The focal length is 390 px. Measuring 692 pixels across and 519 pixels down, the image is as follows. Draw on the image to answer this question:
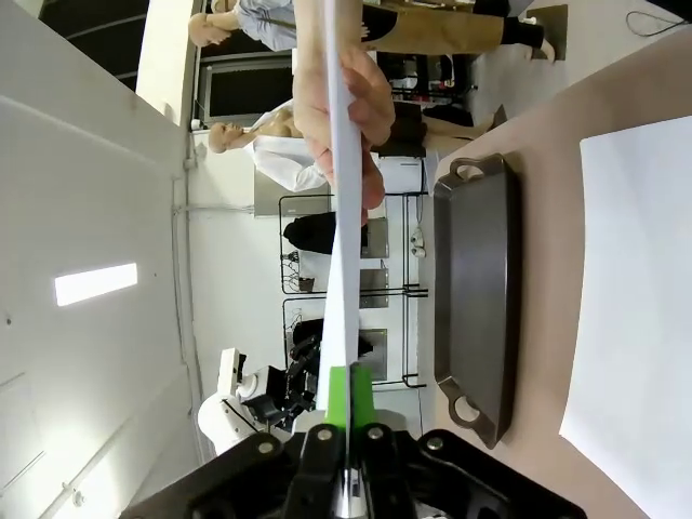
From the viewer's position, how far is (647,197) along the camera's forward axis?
9.11 inches

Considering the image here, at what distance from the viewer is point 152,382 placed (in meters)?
3.342

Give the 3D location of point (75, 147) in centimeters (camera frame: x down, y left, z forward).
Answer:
(-88.4, 194.6, 221.9)

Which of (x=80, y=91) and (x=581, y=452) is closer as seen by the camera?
(x=581, y=452)

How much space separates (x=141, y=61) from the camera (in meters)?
3.701

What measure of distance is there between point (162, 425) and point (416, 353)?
10.051 ft

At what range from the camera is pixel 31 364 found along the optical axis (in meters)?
1.693

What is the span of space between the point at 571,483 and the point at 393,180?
4.019 meters

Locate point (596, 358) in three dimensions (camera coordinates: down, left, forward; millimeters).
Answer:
(80, -229, 302)

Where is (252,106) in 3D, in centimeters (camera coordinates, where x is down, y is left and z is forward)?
(-201.6, 116.0, 440.9)

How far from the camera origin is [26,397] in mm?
1588

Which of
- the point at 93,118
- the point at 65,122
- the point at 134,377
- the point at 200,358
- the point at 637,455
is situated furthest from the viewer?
the point at 200,358

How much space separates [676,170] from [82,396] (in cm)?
301.7

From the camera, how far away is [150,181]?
3.553m

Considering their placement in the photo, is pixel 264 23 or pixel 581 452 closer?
pixel 581 452

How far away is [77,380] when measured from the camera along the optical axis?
2147 mm

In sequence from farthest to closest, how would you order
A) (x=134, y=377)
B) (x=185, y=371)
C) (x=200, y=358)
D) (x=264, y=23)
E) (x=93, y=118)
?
(x=200, y=358), (x=185, y=371), (x=134, y=377), (x=93, y=118), (x=264, y=23)

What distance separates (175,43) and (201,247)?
252.6 centimetres

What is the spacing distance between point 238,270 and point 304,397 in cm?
430.6

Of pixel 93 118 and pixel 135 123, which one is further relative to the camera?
pixel 135 123

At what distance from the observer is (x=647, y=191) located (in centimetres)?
23.0

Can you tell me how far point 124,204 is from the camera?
3.036m

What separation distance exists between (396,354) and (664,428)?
4.644 m
